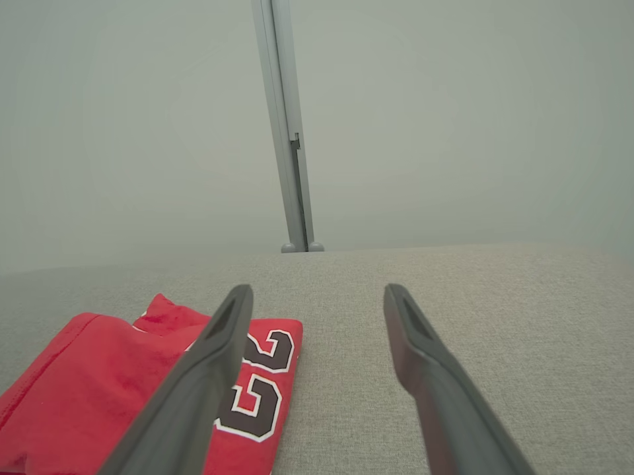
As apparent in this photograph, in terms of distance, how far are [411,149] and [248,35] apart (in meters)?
0.403

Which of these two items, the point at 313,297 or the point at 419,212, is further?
the point at 419,212

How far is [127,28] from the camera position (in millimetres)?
682

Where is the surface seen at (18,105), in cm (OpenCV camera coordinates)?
(-71.4, -31.8, 76.3)

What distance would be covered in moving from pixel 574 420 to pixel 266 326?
0.745ft

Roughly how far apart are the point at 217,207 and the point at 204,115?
21.3cm

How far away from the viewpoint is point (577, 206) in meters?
0.721

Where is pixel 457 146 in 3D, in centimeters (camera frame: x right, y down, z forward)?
(29.6, -19.3, 70.4)

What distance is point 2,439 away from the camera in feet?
0.637

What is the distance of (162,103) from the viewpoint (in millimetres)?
734

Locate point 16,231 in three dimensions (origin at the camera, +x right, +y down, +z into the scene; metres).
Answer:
(-0.878, -0.018, 0.910)

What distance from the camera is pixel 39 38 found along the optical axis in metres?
0.702

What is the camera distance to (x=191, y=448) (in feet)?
0.188

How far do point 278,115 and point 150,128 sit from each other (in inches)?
11.91

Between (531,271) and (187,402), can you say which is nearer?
(187,402)

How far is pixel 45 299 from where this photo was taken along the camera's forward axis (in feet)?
1.398

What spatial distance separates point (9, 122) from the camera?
0.781m

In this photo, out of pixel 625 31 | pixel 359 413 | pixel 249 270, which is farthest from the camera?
pixel 625 31

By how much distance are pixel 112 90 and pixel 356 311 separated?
0.760m

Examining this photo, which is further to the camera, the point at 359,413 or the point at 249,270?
the point at 249,270

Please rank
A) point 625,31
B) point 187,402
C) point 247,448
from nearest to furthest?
point 187,402
point 247,448
point 625,31

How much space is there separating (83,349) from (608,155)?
933 mm

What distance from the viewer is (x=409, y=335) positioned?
8.2 cm
